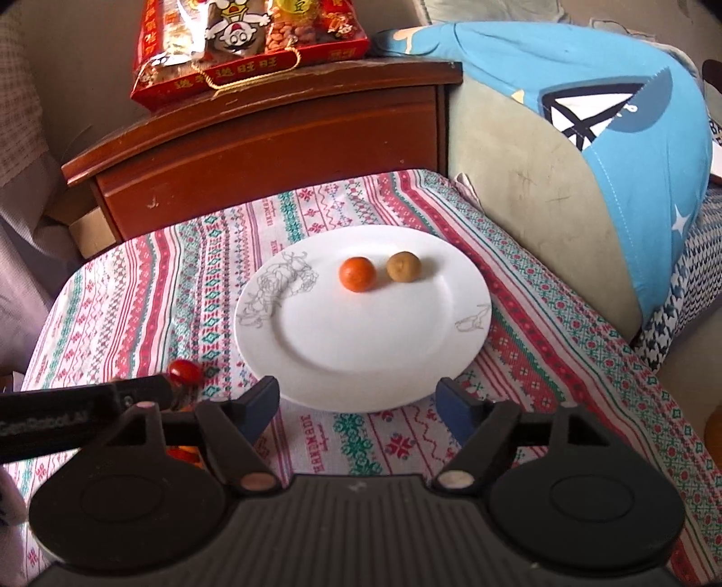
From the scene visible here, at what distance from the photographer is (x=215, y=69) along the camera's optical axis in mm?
402

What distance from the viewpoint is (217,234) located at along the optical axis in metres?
0.374

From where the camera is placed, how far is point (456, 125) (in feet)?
1.261

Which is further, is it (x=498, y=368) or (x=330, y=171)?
(x=330, y=171)

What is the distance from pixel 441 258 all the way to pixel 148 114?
571 millimetres

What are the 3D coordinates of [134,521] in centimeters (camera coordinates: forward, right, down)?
(3.8, -3.7, 3.6)

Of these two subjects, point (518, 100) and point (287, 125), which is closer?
point (518, 100)

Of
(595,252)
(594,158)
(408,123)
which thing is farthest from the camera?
(408,123)

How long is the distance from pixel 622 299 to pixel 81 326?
565 millimetres

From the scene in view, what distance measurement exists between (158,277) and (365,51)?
0.477 metres

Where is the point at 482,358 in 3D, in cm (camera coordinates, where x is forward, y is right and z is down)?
(22.7, 8.9, 3.9)

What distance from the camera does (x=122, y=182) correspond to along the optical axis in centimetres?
30.2

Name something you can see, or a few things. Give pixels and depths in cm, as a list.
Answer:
- white plate (361, 375): 22.1 cm
- brownish fruit (404, 267): 28.0 cm
- red fruit (184, 371): 22.7 cm
- small orange fruit (358, 273): 27.4 cm

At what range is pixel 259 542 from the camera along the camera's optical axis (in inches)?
1.59

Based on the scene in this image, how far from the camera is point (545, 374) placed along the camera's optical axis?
20.5 centimetres

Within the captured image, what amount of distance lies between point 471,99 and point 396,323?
0.293 meters

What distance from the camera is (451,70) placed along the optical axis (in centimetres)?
32.6

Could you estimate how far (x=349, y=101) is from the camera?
0.333m
